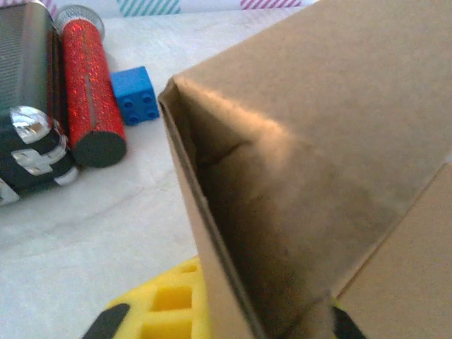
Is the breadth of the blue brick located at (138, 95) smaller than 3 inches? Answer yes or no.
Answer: Yes.
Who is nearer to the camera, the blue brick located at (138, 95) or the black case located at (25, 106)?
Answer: The black case.
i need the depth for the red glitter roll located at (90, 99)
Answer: 21 centimeters.
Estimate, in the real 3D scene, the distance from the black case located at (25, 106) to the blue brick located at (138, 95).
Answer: 8 centimeters.
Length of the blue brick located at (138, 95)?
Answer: 5 centimeters.
